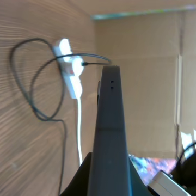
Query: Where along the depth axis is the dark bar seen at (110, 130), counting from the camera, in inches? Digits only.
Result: 3.2
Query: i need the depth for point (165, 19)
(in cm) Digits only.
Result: 86.6
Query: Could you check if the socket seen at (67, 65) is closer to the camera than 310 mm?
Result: No.
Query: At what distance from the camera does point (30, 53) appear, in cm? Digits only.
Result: 40.0
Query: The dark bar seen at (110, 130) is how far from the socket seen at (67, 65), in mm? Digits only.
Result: 465
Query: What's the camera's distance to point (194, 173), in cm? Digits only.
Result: 25.1
